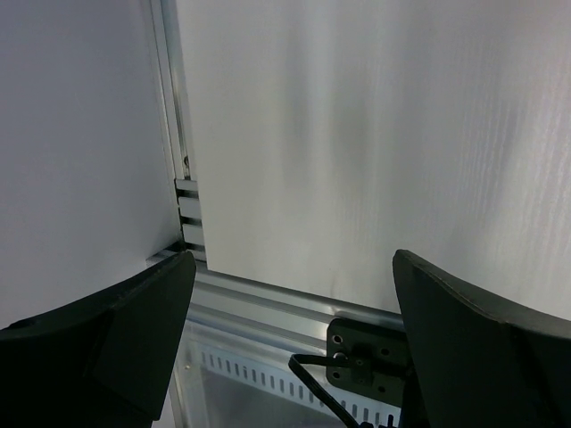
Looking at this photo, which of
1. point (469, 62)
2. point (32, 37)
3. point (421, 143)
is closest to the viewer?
point (469, 62)

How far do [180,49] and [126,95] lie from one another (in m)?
0.081

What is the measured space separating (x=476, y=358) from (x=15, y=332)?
96 mm

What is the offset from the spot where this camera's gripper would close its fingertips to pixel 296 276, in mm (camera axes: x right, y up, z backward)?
(5, -35, -155)

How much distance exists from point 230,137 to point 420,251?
0.559 feet

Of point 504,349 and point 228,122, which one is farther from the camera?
point 228,122

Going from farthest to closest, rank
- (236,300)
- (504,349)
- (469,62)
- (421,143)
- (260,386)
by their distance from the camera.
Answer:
1. (260,386)
2. (236,300)
3. (421,143)
4. (469,62)
5. (504,349)

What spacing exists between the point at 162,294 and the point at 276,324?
0.233 metres

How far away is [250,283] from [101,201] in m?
0.159

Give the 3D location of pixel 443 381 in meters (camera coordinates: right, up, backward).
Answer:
(0.043, -0.047, -0.098)

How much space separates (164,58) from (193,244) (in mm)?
181

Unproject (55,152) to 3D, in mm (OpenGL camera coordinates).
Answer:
(-190, 51, -280)

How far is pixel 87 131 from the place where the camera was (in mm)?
301

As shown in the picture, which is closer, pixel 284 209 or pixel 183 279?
pixel 183 279

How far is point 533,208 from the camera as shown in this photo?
210 mm

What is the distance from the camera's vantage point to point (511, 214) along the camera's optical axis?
0.709ft

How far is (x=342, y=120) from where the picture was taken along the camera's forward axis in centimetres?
24.1

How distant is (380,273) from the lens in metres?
0.269

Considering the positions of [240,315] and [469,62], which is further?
[240,315]

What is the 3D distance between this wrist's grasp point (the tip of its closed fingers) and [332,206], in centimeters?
12.4

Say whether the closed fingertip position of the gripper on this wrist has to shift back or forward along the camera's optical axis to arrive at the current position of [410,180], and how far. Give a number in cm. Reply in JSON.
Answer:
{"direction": "forward", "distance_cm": 8.6}

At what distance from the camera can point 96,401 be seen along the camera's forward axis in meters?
0.078

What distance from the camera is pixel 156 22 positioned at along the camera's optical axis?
0.986ft

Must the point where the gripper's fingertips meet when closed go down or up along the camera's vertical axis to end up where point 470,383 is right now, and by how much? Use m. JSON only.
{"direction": "down", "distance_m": 0.021}

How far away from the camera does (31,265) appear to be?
0.278 metres

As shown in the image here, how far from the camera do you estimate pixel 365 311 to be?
0.287 metres

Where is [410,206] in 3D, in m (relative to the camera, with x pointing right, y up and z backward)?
(0.084, 0.006, -0.241)
